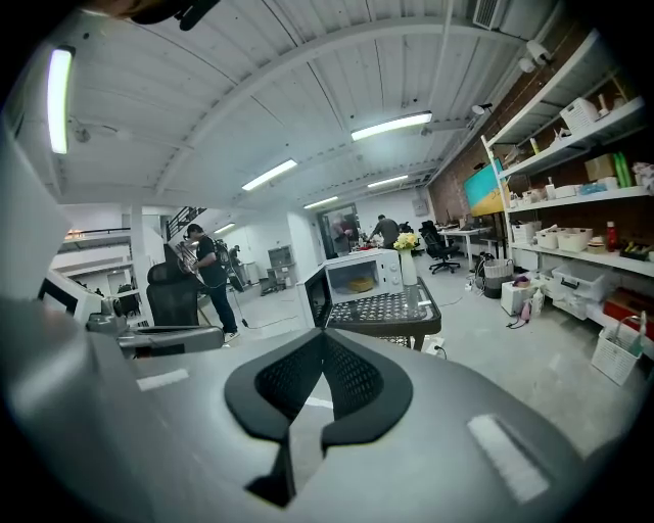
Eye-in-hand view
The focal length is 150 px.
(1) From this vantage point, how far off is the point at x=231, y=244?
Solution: Approx. 5.09 metres.
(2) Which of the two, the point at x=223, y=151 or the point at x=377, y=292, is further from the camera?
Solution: The point at x=223, y=151.
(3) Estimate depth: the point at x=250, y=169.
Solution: Approx. 2.71 metres.
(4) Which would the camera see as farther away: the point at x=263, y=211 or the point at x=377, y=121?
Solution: The point at x=263, y=211.
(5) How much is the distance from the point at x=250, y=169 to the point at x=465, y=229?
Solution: Approx. 4.75 metres.
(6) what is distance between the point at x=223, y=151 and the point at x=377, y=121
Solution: Approx. 2.61 metres.
